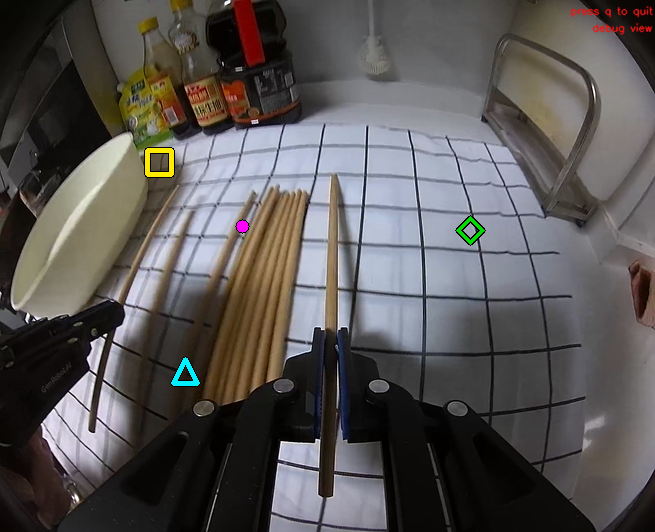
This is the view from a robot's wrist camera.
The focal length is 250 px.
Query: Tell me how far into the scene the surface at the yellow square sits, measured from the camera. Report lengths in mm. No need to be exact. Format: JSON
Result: {"estimate_mm": 273}
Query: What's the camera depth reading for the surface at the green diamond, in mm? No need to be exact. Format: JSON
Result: {"estimate_mm": 177}
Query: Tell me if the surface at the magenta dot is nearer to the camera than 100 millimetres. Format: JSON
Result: {"estimate": false}
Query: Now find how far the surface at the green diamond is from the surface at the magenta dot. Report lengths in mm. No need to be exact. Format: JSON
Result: {"estimate_mm": 191}
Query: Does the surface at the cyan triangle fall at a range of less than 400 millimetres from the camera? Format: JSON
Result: {"estimate": true}
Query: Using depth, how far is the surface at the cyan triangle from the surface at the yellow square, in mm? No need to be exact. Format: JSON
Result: {"estimate_mm": 302}
